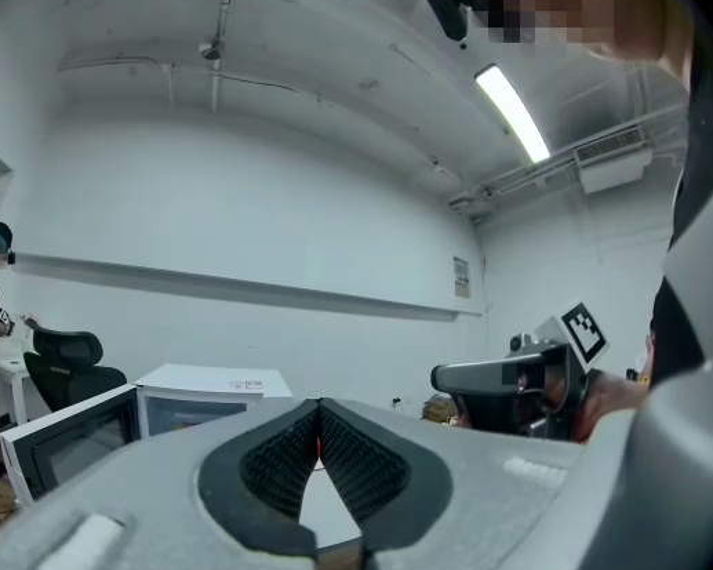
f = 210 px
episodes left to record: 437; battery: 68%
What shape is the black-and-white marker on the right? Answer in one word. Square
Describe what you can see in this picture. Your gripper's dark jaws are in front of a white room with an open microwave and a black office chair on the left, and a hand holding a device with a black-and-white marker on the right.
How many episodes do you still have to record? I still have 437 episodes to record.
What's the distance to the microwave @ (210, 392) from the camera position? approximately 0.41 metres
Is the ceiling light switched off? No, the ceiling light is on.
